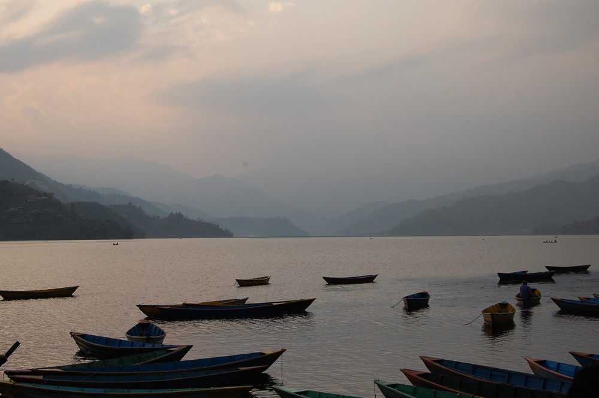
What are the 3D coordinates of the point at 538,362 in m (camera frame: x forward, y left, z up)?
(24.05, -11.31, -7.76)

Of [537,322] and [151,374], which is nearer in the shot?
[151,374]

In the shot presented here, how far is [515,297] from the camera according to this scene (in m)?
60.2

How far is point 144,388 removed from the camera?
22.6 meters

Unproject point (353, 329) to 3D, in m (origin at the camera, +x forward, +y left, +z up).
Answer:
(42.00, -4.42, -10.78)

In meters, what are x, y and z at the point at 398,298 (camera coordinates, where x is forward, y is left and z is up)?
(63.28, -12.33, -12.36)

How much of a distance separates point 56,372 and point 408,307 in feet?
119

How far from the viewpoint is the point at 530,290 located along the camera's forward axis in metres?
52.6

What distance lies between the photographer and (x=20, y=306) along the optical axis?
59125 mm

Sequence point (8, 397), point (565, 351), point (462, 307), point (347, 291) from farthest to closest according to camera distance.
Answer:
1. point (347, 291)
2. point (462, 307)
3. point (565, 351)
4. point (8, 397)

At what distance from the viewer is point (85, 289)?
7681 centimetres

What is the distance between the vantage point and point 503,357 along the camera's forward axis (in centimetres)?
3216

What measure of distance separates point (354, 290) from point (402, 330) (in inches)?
1213

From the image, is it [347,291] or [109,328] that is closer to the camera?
[109,328]

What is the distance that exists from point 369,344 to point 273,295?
34.3m

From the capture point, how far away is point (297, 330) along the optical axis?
41.5 metres

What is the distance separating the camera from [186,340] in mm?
38125

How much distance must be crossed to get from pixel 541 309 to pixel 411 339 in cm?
2113

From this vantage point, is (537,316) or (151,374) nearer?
(151,374)

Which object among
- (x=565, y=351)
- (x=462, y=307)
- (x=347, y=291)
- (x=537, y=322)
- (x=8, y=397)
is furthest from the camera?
(x=347, y=291)

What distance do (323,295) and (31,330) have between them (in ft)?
114

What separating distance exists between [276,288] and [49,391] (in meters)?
57.4

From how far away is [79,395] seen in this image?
2123 cm
